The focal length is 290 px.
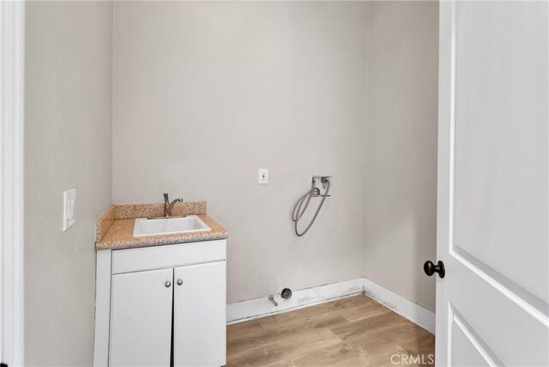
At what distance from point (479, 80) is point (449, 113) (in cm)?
18

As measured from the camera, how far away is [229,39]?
2197 millimetres

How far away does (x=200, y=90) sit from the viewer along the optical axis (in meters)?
2.13

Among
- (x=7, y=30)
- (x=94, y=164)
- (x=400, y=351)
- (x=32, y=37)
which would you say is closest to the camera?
(x=7, y=30)

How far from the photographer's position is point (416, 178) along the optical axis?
2.25 m

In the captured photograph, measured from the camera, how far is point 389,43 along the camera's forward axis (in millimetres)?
2486

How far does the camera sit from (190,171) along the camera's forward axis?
2.11 metres

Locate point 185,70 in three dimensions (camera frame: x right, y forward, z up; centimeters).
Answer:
(-63, 208, 80)

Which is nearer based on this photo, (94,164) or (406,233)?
(94,164)

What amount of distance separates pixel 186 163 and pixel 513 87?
187 cm

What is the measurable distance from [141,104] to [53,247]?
140 cm

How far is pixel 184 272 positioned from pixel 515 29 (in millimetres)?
1548

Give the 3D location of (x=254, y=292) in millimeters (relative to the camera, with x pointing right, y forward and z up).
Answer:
(-158, 2311, -855)

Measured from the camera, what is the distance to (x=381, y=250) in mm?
2598

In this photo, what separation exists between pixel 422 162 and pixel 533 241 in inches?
69.9

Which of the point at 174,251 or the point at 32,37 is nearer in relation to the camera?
the point at 32,37

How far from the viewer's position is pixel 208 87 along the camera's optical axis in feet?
7.05

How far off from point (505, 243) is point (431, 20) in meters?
2.07

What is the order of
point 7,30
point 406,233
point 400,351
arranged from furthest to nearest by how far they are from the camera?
1. point 406,233
2. point 400,351
3. point 7,30

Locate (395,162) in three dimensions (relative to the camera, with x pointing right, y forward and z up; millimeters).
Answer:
(1005, 2438, 178)

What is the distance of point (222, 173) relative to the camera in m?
2.20

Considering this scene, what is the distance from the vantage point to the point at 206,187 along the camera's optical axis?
2162 mm
